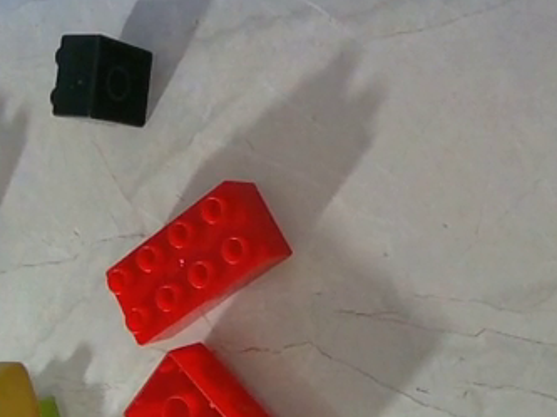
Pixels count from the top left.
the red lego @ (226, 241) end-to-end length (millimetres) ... 66
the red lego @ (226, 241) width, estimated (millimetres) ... 32
